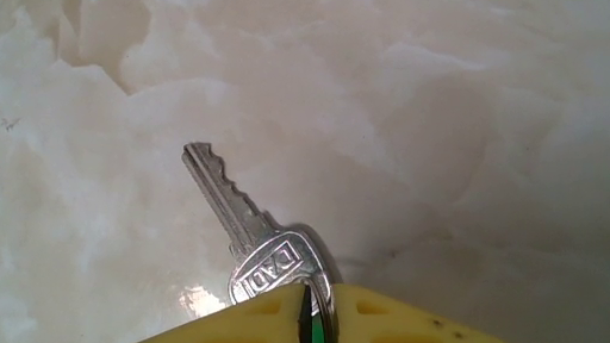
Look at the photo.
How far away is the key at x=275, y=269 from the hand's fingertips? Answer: Approx. 0.018 m
